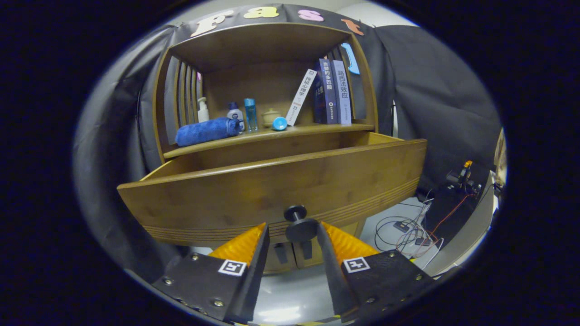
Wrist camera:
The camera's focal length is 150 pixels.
Q: How far into the scene is the rolled blue towel, counting from the camera?
A: roughly 304 mm
Q: Is the camera closer to the point at (226, 173) than to the point at (379, 177)?
A: yes
Q: Compute the depth of the point at (235, 121) in camera coordinates.
A: roughly 342 mm
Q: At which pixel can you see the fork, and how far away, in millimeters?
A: can't see any fork
